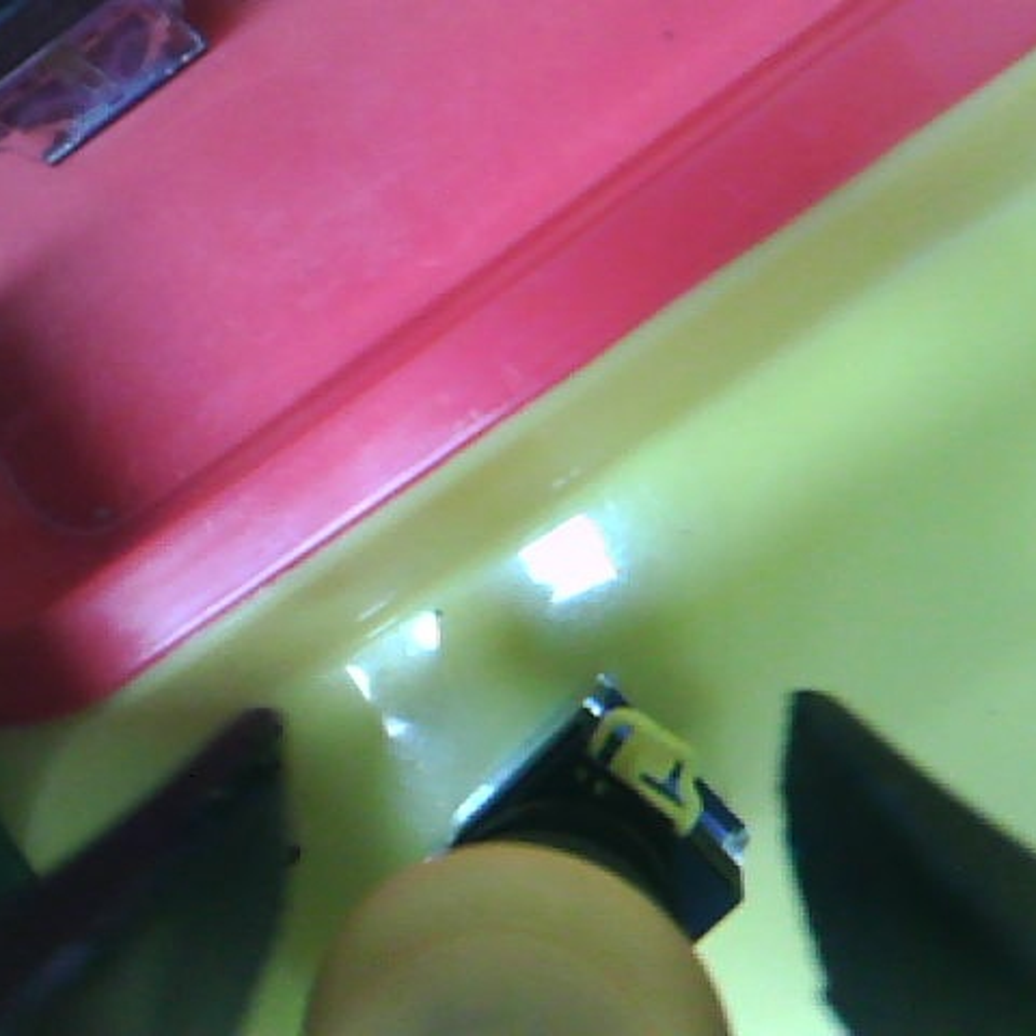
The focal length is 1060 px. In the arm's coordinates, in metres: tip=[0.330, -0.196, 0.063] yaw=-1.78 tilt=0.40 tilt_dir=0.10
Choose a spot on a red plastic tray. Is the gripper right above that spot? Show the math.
Red plastic tray: at (143, 365)
Going straight down, the gripper lands at: (555, 785)
Gap right in the image: about -0.069 m
Gap up in the image: about 0.056 m
Image right, in the arm's axes = (cos(yaw), sin(yaw)) = (cos(-1.78), sin(-1.78)) = (-0.208, -0.978)
Image up, in the arm's axes = (-sin(yaw), cos(yaw)) = (0.978, -0.208)
Move = gap right * image right + gap up * image up = -0.069 * (-0.208, -0.978) + 0.056 * (0.978, -0.208) = (0.069, 0.056) m
Target = tip + move = (0.330, -0.196) + (0.069, 0.056) = (0.399, -0.140) m
Length of the move = sqrt(0.069^2 + 0.056^2) = 0.089 m
Lined up (within 0.02 m)? 0.089 >= 0.02, so no
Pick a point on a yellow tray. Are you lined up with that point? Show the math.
Yellow tray: at (903, 469)
Going straight down, the gripper lands at: (555, 785)
Gap right in the image: about 0.047 m
Gap up in the image: about 0.035 m
Image right, in the arm's axes = (cos(yaw), sin(yaw)) = (cos(-1.78), sin(-1.78)) = (-0.208, -0.978)
Image up, in the arm's axes = (-sin(yaw), cos(yaw)) = (0.978, -0.208)
Move = gap right * image right + gap up * image up = 0.047 * (-0.208, -0.978) + 0.035 * (0.978, -0.208) = (0.024, -0.053) m
Target = tip + move = (0.330, -0.196) + (0.024, -0.053) = (0.354, -0.249) m
Length of the move = sqrt(0.024^2 + (-0.053)^2) = 0.058 m
Lined up (within 0.02 m)? 0.058 >= 0.02, so no
